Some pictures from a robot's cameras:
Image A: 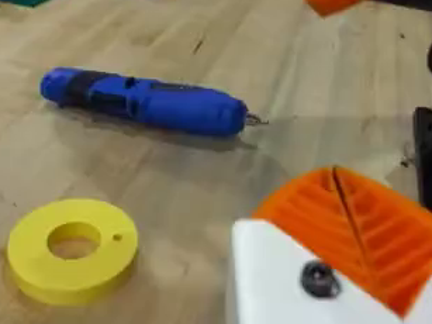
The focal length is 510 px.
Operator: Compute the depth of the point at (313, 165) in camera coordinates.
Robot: ~19.1 inches
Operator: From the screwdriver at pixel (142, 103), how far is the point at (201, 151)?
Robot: ~2.9 inches
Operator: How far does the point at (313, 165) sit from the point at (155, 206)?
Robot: ~6.3 inches
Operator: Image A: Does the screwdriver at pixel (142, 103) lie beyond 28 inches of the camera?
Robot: no
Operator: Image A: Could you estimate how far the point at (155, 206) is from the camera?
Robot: ~16.4 inches
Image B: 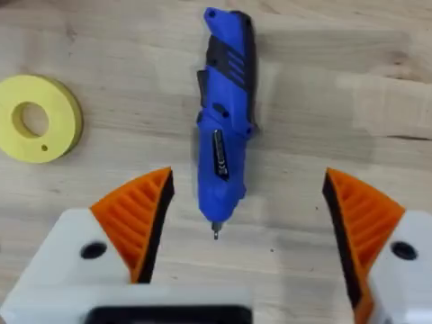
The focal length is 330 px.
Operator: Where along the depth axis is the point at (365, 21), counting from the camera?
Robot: ~12.4 inches
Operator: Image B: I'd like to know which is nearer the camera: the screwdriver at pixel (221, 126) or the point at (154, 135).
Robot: the screwdriver at pixel (221, 126)
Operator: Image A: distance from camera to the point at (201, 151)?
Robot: ~19.0 inches
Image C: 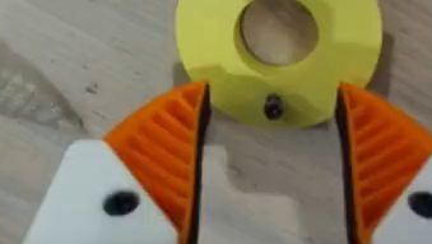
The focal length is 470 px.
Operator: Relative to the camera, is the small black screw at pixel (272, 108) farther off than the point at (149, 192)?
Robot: yes
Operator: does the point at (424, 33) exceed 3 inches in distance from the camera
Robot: yes
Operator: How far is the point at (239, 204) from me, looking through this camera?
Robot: ~10.2 inches
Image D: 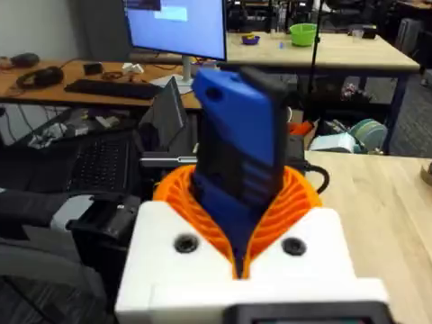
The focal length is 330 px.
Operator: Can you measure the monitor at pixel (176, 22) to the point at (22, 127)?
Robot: ~59.2 inches
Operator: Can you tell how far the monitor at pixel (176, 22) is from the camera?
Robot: ~60.4 inches
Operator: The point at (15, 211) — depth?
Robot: ~15.1 inches
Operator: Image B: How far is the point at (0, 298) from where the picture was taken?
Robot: ~16.7 inches
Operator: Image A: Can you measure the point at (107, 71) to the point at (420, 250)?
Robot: ~20.6 inches
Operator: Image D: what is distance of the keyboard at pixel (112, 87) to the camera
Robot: ~59.1 inches
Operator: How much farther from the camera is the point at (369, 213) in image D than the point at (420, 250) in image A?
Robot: 22.5 inches
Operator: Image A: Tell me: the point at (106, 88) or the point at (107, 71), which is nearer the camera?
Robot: the point at (106, 88)
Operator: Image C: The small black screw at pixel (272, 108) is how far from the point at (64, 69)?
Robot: ~4.4 inches
